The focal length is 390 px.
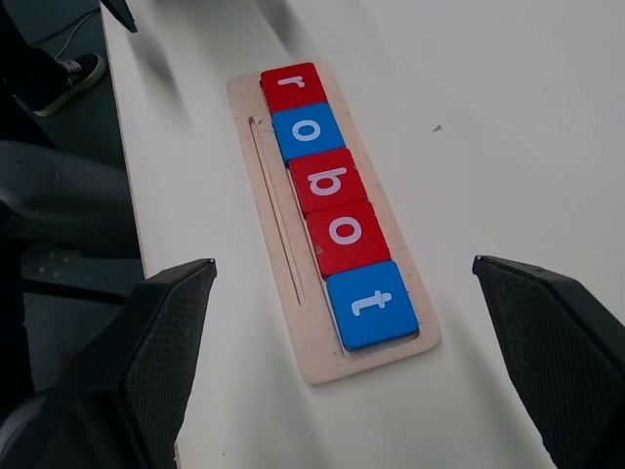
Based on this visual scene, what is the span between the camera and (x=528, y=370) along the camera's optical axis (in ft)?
0.262

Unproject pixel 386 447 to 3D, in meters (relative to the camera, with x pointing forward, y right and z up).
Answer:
(0.143, 0.030, -0.080)

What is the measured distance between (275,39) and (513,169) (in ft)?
0.523

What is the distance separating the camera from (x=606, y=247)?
7.00 inches

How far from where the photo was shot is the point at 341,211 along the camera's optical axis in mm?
172

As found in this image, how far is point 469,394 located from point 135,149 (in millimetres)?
199

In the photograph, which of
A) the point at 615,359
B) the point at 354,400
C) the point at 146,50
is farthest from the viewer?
the point at 146,50

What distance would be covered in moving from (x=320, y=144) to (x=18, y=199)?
1.043ft

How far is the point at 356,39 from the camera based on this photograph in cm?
23.6

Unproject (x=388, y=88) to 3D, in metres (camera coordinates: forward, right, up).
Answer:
(0.219, 0.046, 0.083)

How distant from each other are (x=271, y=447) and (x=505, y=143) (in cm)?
18.6

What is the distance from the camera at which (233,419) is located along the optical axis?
150 mm

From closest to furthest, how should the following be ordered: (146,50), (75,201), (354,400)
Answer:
(354,400) → (146,50) → (75,201)

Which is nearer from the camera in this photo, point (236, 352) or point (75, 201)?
point (236, 352)

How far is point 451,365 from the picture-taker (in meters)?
0.153

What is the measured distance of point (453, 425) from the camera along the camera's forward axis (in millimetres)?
146

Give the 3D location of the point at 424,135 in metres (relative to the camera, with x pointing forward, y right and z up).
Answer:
(0.204, 0.062, 0.053)

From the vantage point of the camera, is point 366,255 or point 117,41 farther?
point 117,41

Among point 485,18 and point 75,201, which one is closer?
point 485,18

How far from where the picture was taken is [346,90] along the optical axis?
217 millimetres

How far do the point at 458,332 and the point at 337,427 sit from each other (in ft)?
0.202

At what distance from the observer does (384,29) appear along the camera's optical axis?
9.48 inches

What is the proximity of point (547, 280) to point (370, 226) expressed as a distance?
96mm
